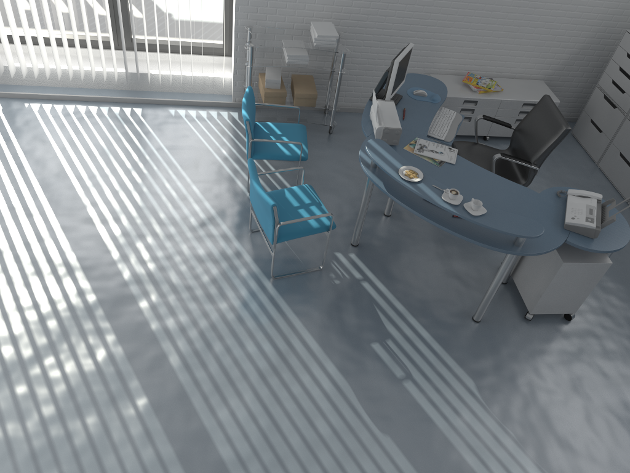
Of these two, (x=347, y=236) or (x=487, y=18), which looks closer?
(x=347, y=236)

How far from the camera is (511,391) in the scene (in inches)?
136

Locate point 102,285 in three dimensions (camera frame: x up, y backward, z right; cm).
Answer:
(-33, -363, -142)

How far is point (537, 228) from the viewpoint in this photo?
10.6 feet

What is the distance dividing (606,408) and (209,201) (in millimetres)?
3153

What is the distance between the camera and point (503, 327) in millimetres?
3822

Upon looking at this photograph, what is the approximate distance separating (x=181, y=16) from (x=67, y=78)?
1.24 m

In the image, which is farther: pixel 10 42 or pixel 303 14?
pixel 10 42

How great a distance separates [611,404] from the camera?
348 centimetres

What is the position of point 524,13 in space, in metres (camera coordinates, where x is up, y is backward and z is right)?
(2.10, -5.13, 1.97)

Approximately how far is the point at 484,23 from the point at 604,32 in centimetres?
128

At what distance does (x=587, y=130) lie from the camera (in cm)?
562

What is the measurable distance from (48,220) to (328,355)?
7.47ft

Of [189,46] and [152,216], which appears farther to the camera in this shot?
[189,46]

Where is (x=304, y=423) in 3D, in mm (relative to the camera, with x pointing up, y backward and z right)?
(-1068, -3121, -58)

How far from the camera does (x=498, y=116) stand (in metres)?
5.36

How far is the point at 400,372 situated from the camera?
11.3ft

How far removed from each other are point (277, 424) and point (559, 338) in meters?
2.08

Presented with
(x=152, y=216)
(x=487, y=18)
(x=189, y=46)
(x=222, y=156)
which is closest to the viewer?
(x=152, y=216)

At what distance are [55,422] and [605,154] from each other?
523 cm

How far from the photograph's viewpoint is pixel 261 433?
3.05m

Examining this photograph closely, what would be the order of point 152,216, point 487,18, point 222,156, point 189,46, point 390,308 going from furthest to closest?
point 189,46, point 487,18, point 222,156, point 152,216, point 390,308

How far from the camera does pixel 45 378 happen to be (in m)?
3.11
